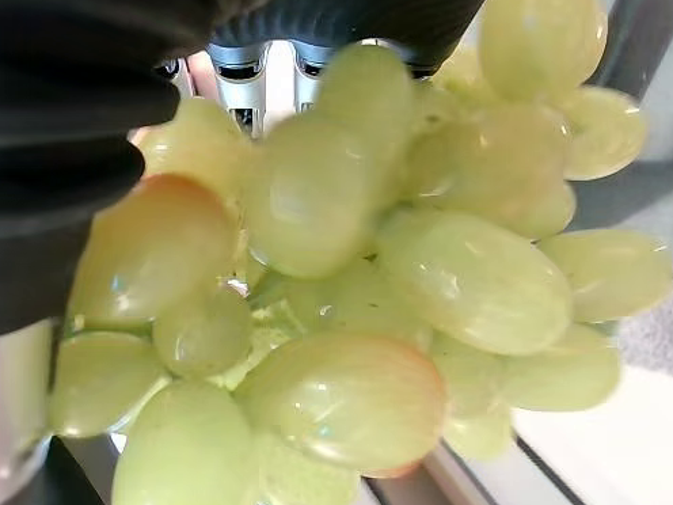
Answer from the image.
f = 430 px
> The point at x=375, y=158 is how far from the camera? Answer in a sentence.
From where the picture was taken, the point at x=375, y=158 is about 0.076 m away.
> Depth reading at the point at x=109, y=181? Answer in a sentence.
The depth of the point at x=109, y=181 is 0.054 m.
> How far is it from the point at x=346, y=31 over to the point at x=267, y=395? Answer in a sentence.
The direct distance between the point at x=346, y=31 and the point at x=267, y=395 works out to 0.065 m.
> Straight-line distance, the point at x=109, y=181 to the point at x=500, y=239? Answer in a sentence.
The real-world distance between the point at x=109, y=181 and the point at x=500, y=239 is approximately 0.061 m.
> Where along the depth axis is the point at x=478, y=137, counting from the camera? Answer in a sentence.
Measured from the camera, the point at x=478, y=137 is 0.086 m away.
> At what distance from the camera does the point at x=500, y=239 appear? Answer in a sentence.
The estimated depth of the point at x=500, y=239 from the camera is 0.075 m.
